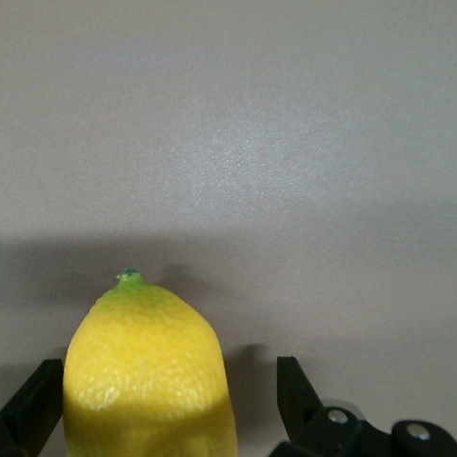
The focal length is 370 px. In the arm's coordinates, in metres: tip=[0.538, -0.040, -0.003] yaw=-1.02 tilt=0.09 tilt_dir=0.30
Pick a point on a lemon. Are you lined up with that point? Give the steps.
Lemon: pixel (148, 394)
Where the gripper would land: (171, 364)
Offset right in the picture ≈ -0.006 m
Offset up in the picture ≈ 0.012 m (as if seen from straight overhead; perspective puts the point's pixel below the landing spot)
Picture right, in the arm's axes = (cos(yaw), sin(yaw)) = (cos(-1.02), sin(-1.02)) = (0.523, -0.852)
Picture up, in the arm's axes = (-sin(yaw), cos(yaw)) = (0.852, 0.523)
Move = offset right · picture right + offset up · picture up = -0.006 · (0.523, -0.852) + 0.012 · (0.852, 0.523) = (0.007, 0.011) m
New position = tip + move = (0.538, -0.040) + (0.007, 0.011) = (0.545, -0.029) m
Length of the move = √(0.007² + 0.011²) = 0.013 m
Lined up (within 0.02 m)? 0.013 < 0.02, so yes
